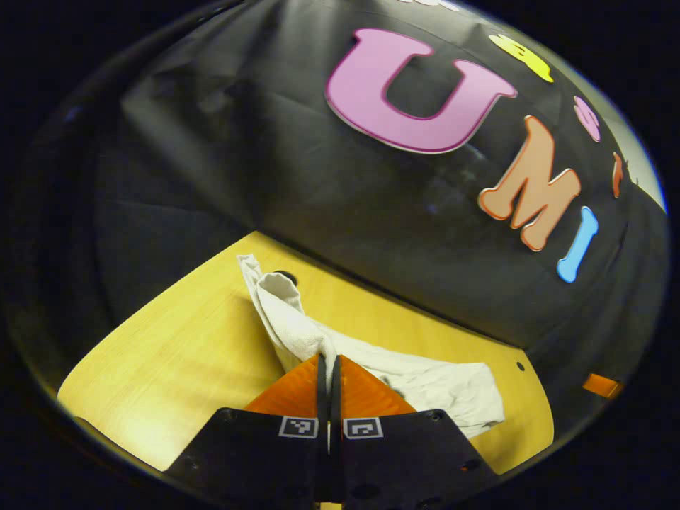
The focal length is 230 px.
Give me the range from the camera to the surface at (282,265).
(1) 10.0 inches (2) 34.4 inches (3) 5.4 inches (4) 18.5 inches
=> 4
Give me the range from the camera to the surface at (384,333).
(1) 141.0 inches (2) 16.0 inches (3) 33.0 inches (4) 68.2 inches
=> 2
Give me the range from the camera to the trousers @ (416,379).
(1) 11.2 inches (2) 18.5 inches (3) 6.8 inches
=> 1
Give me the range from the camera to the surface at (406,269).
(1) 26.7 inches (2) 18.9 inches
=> 2
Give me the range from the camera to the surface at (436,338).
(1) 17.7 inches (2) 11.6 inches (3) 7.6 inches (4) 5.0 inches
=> 1
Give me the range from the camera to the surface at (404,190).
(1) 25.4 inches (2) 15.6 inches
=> 2
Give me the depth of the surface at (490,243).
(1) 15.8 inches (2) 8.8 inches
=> 1
